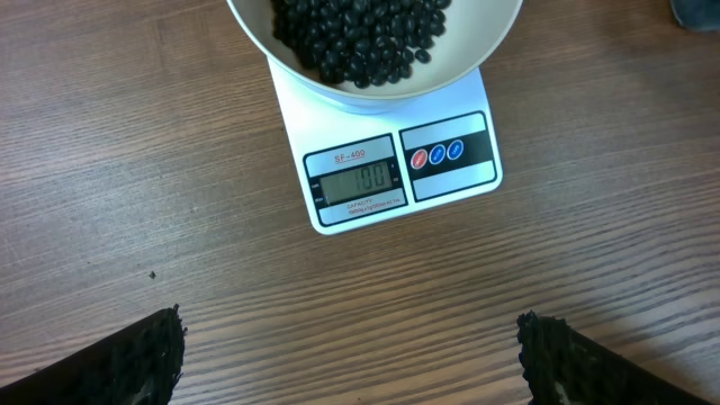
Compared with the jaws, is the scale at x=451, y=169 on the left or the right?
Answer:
Right
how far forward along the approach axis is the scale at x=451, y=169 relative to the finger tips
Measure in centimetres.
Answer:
~19.0 cm
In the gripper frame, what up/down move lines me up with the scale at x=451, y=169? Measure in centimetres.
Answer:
2.7 cm down
